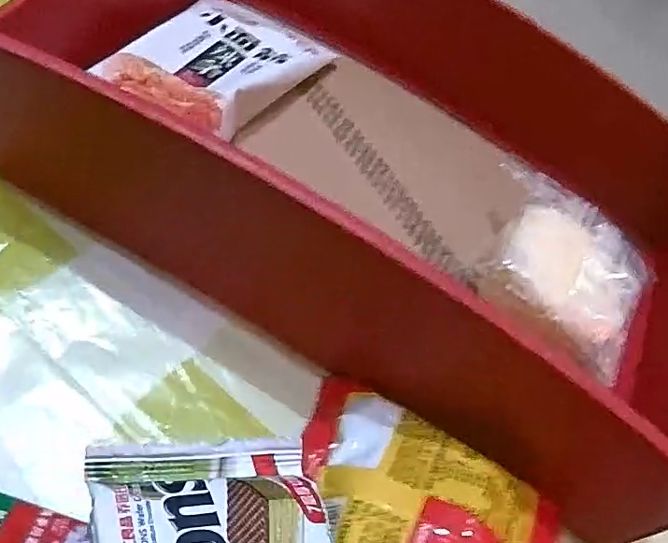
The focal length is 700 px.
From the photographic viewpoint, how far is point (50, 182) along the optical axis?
0.235 metres

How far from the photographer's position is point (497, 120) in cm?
34.9

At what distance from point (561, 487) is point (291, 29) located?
253 millimetres

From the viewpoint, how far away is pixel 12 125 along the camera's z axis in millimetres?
220

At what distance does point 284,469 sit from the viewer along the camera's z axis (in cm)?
16.1

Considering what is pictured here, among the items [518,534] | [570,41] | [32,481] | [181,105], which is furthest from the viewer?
[570,41]

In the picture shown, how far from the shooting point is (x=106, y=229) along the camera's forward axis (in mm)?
243

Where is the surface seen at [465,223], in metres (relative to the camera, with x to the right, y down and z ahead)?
(0.059, -0.023, 0.310)

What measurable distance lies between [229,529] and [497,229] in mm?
212

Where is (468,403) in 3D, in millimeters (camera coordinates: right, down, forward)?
(44, 41, 220)

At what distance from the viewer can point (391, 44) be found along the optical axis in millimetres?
346

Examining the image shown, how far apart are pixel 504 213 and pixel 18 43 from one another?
0.221 metres

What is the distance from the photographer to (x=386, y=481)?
202mm

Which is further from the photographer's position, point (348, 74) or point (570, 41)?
point (570, 41)

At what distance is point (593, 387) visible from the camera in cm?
19.2

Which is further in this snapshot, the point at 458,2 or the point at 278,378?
the point at 458,2

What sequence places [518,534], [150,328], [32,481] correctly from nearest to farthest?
[32,481], [518,534], [150,328]

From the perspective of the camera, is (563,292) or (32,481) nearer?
(32,481)

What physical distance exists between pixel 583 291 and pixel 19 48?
0.683 feet

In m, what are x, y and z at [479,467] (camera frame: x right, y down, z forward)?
(0.048, 0.061, 0.216)

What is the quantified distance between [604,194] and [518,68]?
0.078 metres

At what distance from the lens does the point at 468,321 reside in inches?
7.71

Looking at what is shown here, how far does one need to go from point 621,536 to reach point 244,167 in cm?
18.2
